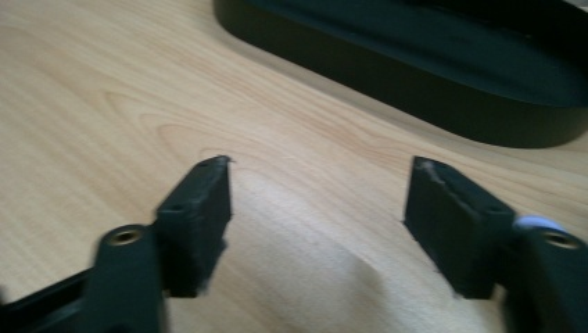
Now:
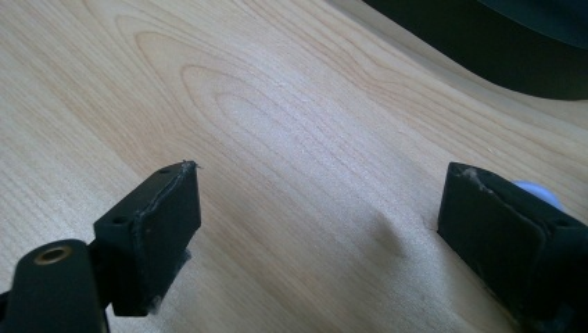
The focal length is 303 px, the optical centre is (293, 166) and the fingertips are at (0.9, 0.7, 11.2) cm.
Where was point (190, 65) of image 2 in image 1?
[207, 149]
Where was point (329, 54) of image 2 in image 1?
[328, 130]
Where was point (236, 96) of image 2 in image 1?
[251, 170]
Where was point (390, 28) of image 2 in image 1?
[376, 105]
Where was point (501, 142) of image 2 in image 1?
[494, 188]
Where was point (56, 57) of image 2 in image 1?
[86, 151]
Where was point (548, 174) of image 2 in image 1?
[543, 211]
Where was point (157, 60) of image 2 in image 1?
[178, 146]
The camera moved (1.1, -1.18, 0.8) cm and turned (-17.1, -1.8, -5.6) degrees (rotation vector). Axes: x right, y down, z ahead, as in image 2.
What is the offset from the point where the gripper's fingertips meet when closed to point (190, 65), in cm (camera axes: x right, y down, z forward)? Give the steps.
Same point in image 1: (207, 149)
Lens distortion: small
With the camera's turn undone = (207, 149) rotated by (17.1, 1.8, 5.6) degrees = (219, 46)
Disparity in x = 219 - 190 = 29 px
Pixels from centre = 219 - 293 = -74 px
Depth = (focal length * move right - pixels from centre * move ahead) / disparity = (303 * 1.1 - (-74) * 0.8) / 29 = (333.3 - (-59.2)) / 29 = 392.5 / 29 = 13.5 cm
Right of the camera = (x - centre x) * depth / focal length = (190 - 293) * 13.5 / 303 = -4.6 cm
Down from the camera = (y - centre y) * depth / focal length = (65 - 166) * 13.5 / 303 = -4.5 cm
Offset = (right, down, depth) - fingertips = (-4.6, -4.5, 13.5) - (0.9, 0.7, 11.2) = (-5.5, -5.2, 2.3) cm
Between the fingers? no
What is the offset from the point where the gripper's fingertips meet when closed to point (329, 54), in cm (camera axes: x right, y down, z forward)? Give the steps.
Same point in image 1: (328, 130)
Lens distortion: small
With the camera's turn undone = (328, 130) rotated by (17.1, 1.8, 5.6) degrees = (349, 36)
Disparity in x = 349 - 329 = 20 px
Pixels from centre = 349 - 293 = 56 px
Depth = (focal length * move right - pixels from centre * move ahead) / disparity = (303 * 1.1 - 56 * 0.8) / 20 = (333.3 - 44.8) / 20 = 288.5 / 20 = 14.4 cm
Right of the camera = (x - centre x) * depth / focal length = (329 - 293) * 14.4 / 303 = 1.7 cm
Down from the camera = (y - centre y) * depth / focal length = (54 - 166) * 14.4 / 303 = -5.3 cm
Offset = (right, down, depth) - fingertips = (1.7, -5.3, 14.4) - (0.9, 0.7, 11.2) = (0.8, -6.0, 3.2) cm
Between the fingers? no
